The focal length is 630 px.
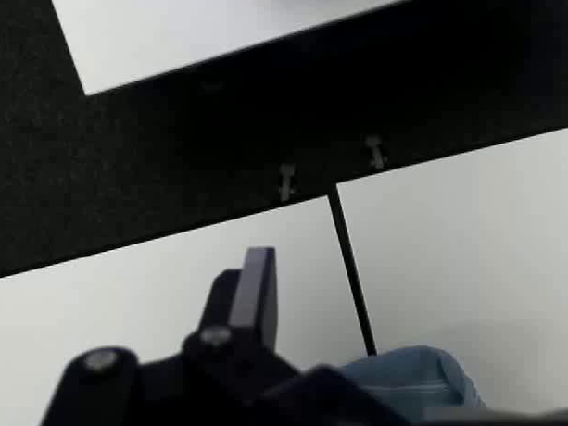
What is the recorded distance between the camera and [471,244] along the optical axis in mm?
601

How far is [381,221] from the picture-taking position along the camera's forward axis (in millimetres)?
600

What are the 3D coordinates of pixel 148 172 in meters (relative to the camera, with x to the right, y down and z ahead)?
(-0.288, -0.087, 1.379)

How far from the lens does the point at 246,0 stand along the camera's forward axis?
0.568 meters

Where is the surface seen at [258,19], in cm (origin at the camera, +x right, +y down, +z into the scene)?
(-2.3, -17.5, 57.1)

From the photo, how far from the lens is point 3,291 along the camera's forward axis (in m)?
0.628

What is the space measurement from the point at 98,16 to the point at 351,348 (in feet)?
1.283

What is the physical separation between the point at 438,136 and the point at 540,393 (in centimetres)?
78.4

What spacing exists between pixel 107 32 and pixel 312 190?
2.709 feet

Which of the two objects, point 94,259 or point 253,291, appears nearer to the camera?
point 253,291

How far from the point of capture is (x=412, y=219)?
599 millimetres

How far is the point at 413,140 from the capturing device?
4.363 feet

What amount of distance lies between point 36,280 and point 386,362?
0.345 meters

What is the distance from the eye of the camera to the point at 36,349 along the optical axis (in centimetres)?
63.7

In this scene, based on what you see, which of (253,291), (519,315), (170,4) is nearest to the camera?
(253,291)

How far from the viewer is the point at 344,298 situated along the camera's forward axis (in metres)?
0.615

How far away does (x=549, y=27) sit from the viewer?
4.182 feet

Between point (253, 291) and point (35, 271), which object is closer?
point (253, 291)

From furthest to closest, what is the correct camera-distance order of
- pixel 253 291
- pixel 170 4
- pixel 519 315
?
1. pixel 519 315
2. pixel 170 4
3. pixel 253 291

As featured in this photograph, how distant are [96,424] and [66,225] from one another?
1.385m

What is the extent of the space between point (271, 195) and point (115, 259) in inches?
30.33

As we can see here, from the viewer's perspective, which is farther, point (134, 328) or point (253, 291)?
point (134, 328)

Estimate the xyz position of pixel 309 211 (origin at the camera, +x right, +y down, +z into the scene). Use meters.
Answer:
(0.025, -0.002, 0.601)
